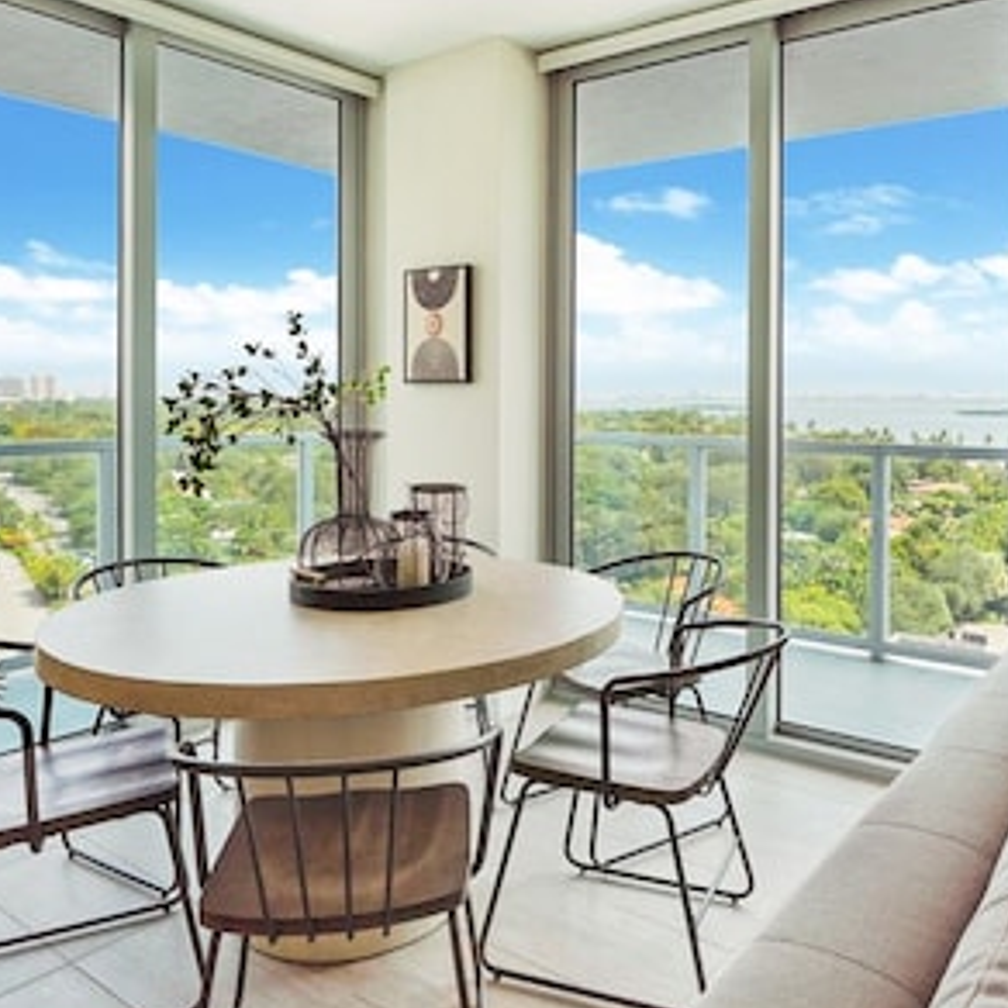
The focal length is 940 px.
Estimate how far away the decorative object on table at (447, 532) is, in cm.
248.5
